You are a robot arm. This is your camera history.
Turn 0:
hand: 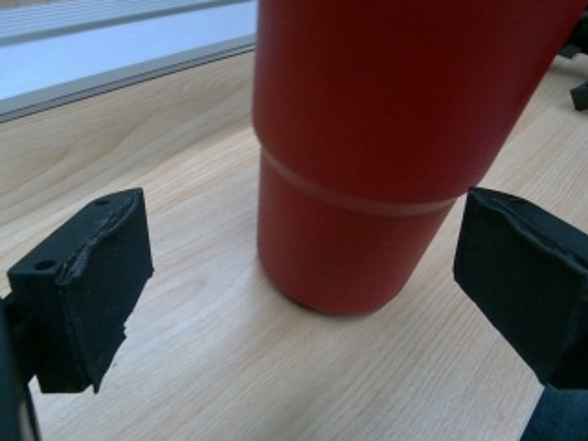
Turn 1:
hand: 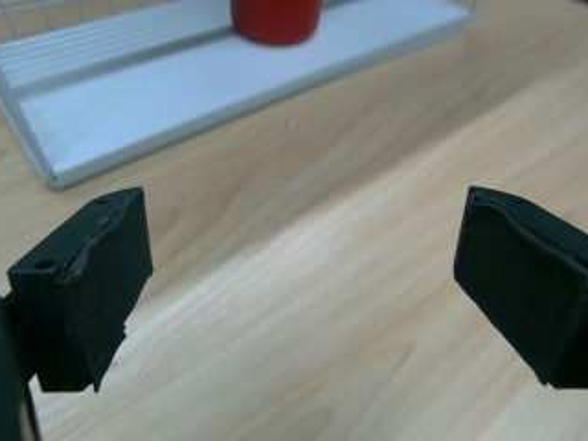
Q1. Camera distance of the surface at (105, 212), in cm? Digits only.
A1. 8.5

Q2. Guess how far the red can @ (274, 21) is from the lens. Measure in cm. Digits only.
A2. 32.4

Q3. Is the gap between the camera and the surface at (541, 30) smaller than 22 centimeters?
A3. No

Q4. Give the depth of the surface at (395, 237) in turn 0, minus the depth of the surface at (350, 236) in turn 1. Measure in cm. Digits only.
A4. -9.4

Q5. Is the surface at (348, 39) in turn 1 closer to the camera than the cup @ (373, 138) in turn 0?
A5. No

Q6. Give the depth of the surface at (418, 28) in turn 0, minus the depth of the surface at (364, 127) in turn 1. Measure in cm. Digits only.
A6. -21.3

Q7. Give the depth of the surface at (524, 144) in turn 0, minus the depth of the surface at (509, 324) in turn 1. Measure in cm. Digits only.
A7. 22.5

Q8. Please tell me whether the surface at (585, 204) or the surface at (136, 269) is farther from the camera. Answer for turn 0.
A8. surface at (585, 204)

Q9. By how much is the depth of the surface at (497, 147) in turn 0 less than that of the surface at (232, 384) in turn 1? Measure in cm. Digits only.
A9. 6.1

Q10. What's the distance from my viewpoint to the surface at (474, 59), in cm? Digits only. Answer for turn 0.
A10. 9.2

